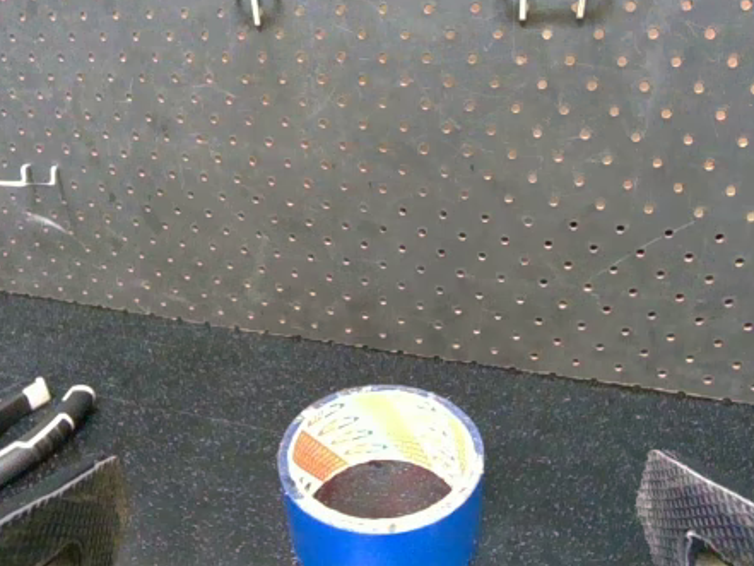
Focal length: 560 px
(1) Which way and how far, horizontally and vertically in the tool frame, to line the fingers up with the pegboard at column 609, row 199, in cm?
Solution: 12.4 cm to the right, then 3.1 cm down
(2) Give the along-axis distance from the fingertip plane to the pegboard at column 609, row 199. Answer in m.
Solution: about 0.235 m
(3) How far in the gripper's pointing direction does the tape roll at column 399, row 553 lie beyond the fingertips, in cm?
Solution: about 7.2 cm
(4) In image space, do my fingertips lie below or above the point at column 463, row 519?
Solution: above
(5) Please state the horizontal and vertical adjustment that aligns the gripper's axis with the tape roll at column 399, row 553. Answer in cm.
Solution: 0.5 cm to the right, then 12.2 cm down
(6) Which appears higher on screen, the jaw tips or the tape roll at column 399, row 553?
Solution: the jaw tips
